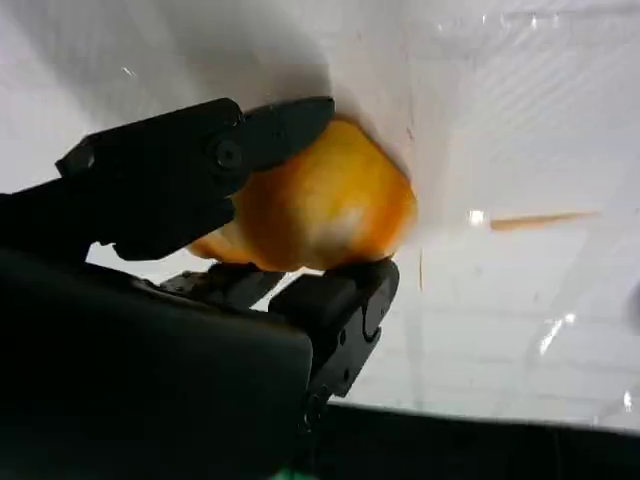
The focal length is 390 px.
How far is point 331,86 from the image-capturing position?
0.14 meters

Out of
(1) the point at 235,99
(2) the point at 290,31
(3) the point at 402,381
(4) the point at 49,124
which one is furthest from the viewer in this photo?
(3) the point at 402,381

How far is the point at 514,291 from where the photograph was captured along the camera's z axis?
215 mm

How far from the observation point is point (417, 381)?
0.36 metres

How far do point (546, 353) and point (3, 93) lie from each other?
342 millimetres

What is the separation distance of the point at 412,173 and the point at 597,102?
0.06 meters

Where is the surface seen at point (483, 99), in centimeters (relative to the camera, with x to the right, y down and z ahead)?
(5.4, -4.8, 12.9)

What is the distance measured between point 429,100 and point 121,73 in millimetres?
116

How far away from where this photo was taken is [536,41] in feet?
0.36

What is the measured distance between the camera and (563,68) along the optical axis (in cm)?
11.6

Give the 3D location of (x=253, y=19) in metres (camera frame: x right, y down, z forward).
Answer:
(-0.021, -0.071, 0.123)

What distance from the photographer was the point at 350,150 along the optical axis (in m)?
0.13

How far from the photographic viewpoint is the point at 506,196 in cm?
16.0

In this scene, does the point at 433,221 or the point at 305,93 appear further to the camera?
the point at 433,221

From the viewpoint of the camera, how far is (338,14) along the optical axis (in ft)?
0.38

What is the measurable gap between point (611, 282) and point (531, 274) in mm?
37

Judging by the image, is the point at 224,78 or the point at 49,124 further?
the point at 49,124

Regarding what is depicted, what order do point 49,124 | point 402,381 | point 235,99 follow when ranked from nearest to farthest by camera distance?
point 235,99 < point 49,124 < point 402,381

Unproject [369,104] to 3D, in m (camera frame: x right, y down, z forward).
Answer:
(0.017, -0.049, 0.139)

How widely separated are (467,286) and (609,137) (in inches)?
4.29

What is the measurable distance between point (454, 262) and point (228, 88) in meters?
0.14

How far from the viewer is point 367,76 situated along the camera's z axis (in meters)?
0.13
